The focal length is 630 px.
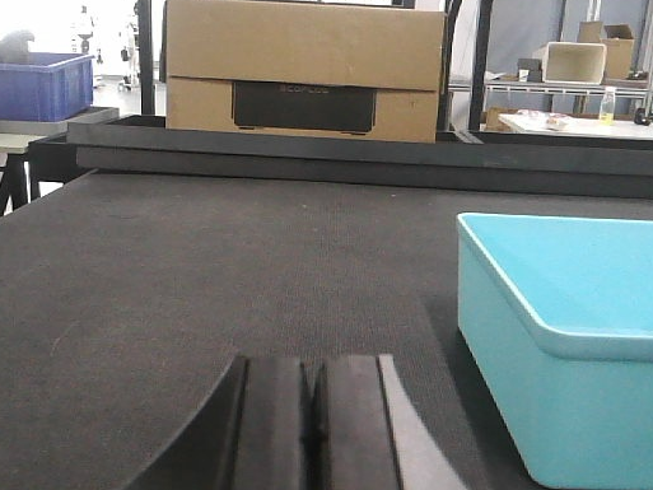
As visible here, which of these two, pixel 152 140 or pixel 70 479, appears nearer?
pixel 70 479

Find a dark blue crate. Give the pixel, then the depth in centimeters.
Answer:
(21, 83), 172.3 centimeters

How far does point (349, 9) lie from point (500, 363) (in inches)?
30.76

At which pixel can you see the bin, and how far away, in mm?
(602, 335), 328 mm

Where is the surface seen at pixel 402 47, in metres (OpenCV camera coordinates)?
(0.127, -0.330, 1.049)

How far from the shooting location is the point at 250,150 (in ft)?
3.524

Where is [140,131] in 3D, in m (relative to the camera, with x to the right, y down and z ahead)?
(-0.319, -0.195, 1.064)

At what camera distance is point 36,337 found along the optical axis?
0.495 metres

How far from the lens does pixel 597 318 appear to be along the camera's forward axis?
0.567 metres

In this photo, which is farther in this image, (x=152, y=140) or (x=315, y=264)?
(x=152, y=140)

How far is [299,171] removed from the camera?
1.085m

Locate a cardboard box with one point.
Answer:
[304, 66]

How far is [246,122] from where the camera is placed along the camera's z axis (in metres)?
1.094

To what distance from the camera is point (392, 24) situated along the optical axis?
3.410 feet

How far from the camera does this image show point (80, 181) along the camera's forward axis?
1.011 meters

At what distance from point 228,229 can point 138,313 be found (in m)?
0.260

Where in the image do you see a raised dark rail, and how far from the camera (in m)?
[418,150], 1.059 m

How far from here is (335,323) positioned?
54.1cm

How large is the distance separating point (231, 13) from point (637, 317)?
2.570ft

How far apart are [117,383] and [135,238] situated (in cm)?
33.3

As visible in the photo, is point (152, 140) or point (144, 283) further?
point (152, 140)
